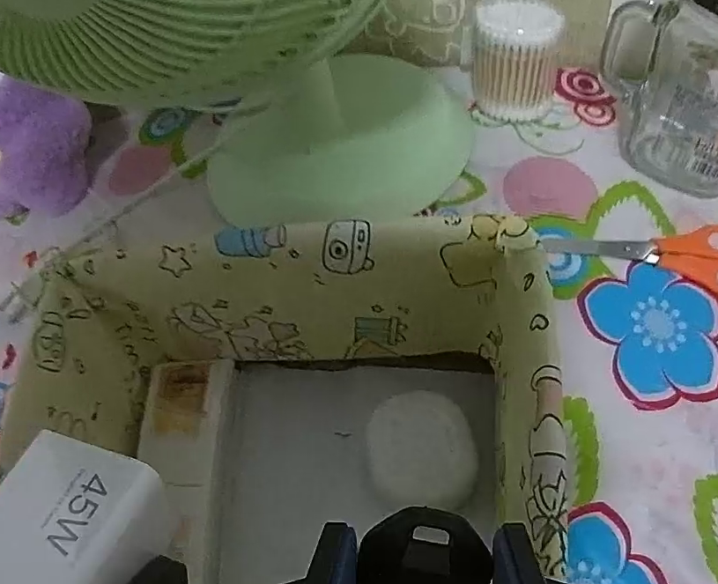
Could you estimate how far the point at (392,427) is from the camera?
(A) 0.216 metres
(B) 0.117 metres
A
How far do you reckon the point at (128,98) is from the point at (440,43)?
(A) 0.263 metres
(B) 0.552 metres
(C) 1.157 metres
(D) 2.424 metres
A
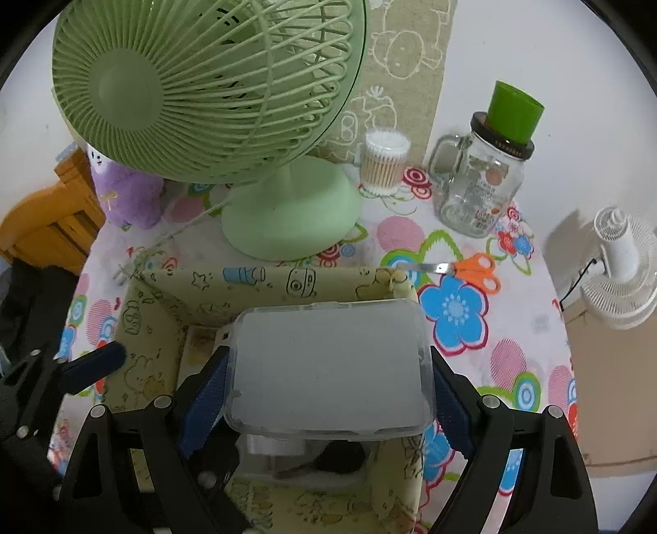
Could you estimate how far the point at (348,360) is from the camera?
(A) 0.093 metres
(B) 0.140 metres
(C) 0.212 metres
A
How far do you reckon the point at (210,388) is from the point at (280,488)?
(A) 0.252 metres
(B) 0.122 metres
B
